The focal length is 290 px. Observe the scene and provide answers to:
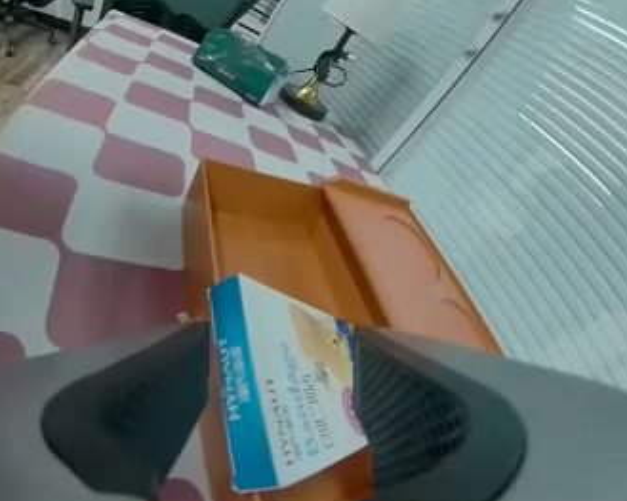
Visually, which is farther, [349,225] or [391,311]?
[349,225]

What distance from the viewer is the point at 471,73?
0.471m

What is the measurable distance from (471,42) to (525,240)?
0.388 metres

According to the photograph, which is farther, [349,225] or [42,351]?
[349,225]

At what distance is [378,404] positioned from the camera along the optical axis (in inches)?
3.69

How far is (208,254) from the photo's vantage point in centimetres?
16.9

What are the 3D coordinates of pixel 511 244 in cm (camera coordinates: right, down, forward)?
(33.4, 0.3, 44.8)

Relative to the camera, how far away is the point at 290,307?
0.163 m

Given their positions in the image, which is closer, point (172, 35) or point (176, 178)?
point (176, 178)

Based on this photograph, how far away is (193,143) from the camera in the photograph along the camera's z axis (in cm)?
30.2

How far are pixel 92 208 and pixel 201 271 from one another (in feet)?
0.342

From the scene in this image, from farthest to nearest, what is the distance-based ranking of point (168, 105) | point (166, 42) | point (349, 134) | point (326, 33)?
point (326, 33)
point (349, 134)
point (166, 42)
point (168, 105)

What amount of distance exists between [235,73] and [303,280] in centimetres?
39.5

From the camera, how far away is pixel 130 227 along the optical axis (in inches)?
7.69

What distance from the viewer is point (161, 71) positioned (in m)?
0.350

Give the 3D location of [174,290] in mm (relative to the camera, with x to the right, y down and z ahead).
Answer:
(-99, 32, 195)

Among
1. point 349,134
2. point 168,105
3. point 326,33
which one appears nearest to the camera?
point 168,105

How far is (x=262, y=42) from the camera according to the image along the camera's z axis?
117.1 cm

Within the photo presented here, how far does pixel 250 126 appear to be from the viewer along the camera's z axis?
1.362 feet

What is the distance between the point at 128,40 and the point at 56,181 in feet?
1.217

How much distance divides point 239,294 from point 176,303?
0.084 meters

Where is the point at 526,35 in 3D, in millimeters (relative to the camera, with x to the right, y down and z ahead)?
(426, -377, 387)

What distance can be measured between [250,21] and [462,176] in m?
2.608
